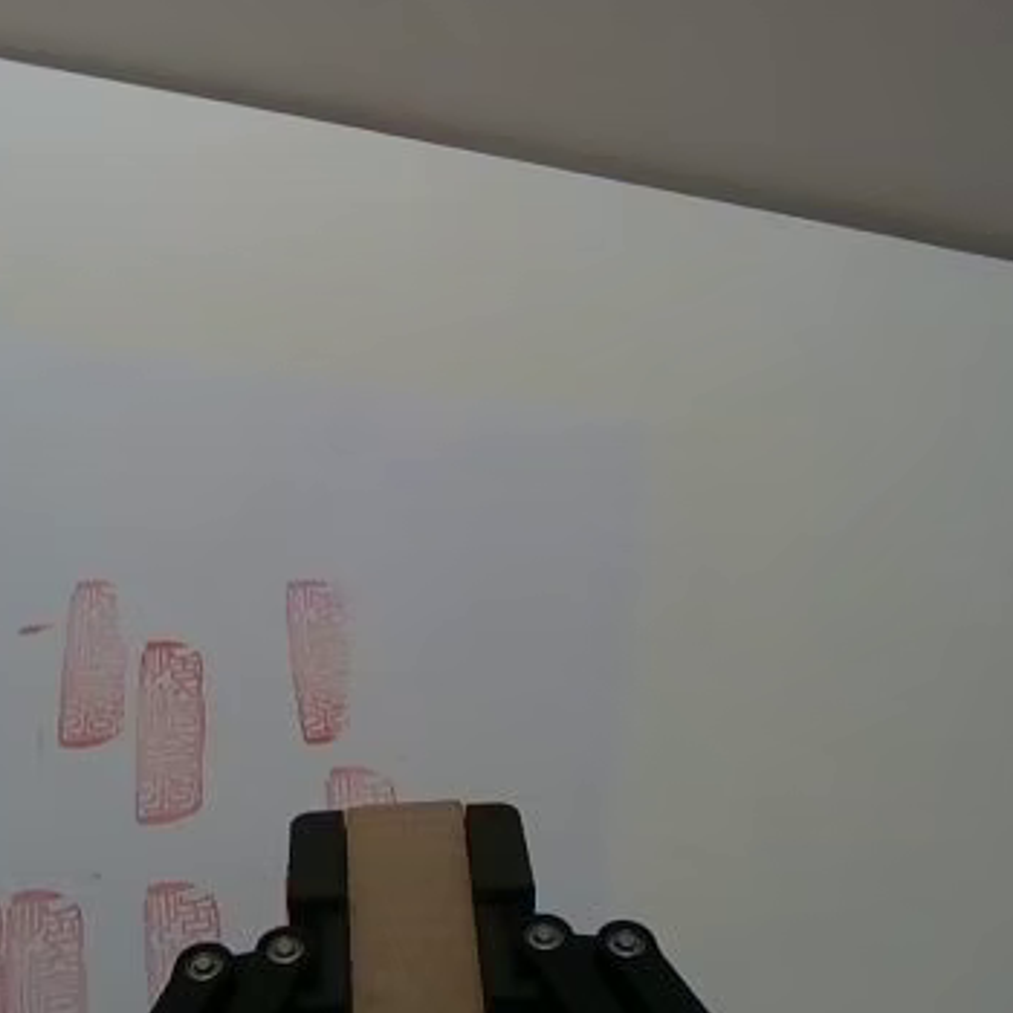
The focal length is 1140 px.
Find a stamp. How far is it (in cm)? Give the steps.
Location: (415, 942)
Edge pixels: (351, 944), (475, 938)
Apparent span = √((475 - 351)² + (944 - 938)²) = 124 px
Actual span ≈ 1.7 cm
Depth = focal length × actual span / apparent span = 1140 × 1.7 / 124 = 15.6 cm
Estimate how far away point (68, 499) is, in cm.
25.4
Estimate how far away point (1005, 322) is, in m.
0.307
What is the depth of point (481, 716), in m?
0.218
